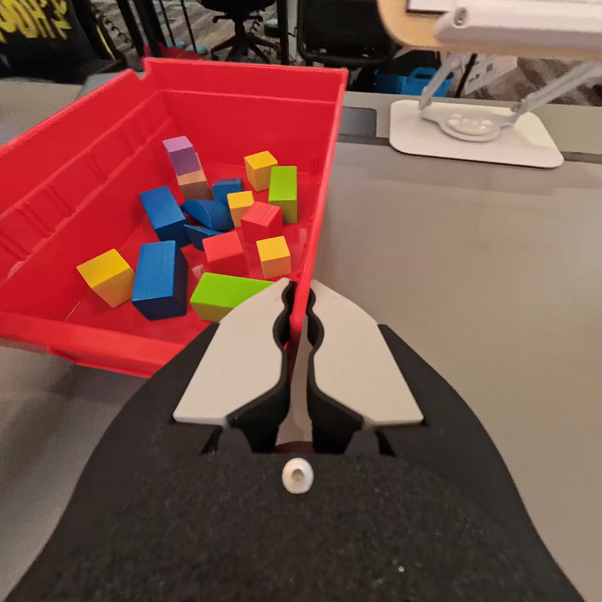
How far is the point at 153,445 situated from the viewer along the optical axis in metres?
0.06

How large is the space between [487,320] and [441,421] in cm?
19.8

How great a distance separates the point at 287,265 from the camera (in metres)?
0.22

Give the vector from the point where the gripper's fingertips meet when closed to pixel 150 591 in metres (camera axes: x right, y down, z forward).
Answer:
(-0.021, 0.052, -0.107)

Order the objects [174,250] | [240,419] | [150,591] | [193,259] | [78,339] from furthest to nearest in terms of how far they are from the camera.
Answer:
1. [193,259]
2. [174,250]
3. [78,339]
4. [240,419]
5. [150,591]

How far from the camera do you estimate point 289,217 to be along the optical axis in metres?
0.26

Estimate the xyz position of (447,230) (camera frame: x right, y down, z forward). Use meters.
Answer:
(0.159, -0.076, 0.274)

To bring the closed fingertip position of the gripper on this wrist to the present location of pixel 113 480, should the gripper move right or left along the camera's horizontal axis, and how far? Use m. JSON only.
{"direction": "left", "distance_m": 0.037}

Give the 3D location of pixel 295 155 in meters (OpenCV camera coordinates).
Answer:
(-0.007, -0.177, 0.306)

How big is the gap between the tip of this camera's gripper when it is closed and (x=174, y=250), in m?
0.13

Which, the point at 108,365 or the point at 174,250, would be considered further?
the point at 174,250

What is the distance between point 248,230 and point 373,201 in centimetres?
15.6

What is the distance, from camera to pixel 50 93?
48.6 cm

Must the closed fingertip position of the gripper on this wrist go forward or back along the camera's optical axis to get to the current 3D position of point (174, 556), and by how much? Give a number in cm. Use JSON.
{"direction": "back", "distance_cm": 10.4}

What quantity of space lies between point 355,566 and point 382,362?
0.159 ft

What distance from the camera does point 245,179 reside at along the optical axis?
1.032 feet

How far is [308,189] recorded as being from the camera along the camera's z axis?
30.2 cm

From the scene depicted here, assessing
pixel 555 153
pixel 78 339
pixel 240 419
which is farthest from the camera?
pixel 555 153

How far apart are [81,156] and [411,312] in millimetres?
304

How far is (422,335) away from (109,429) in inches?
8.22

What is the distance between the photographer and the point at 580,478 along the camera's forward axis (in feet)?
0.52

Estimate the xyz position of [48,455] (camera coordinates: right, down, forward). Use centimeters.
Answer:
(-16.6, 10.1, 16.5)

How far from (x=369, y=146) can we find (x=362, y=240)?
18.9 centimetres

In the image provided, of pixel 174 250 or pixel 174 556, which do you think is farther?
pixel 174 250

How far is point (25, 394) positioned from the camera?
0.609ft

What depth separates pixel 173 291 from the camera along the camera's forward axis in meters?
0.19

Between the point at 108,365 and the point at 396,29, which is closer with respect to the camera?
the point at 108,365
